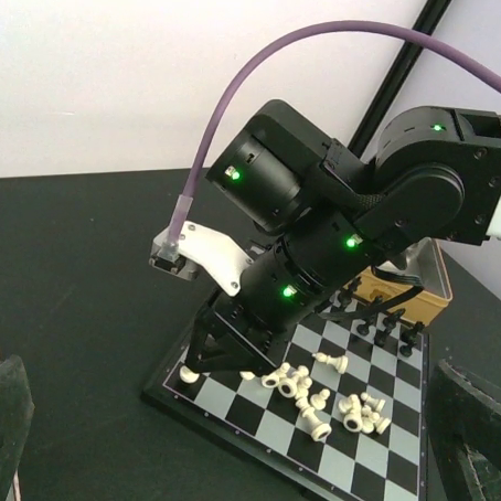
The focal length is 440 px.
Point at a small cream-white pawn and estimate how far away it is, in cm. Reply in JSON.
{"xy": [339, 363], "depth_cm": 46.8}
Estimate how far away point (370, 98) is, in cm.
89.6
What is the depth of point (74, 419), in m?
0.36
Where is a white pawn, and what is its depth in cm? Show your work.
Position in the image: (319, 429)
Edge pixels: (302, 411), (325, 436)
Span in pixels = √((325 − 302)² + (436 − 411)²) = 34 px
Actual span ≈ 3.0 cm
Distance = focal length × actual span ÷ span in pixels = 440 × 3.0 ÷ 34 = 38.8 cm
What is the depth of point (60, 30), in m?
0.50
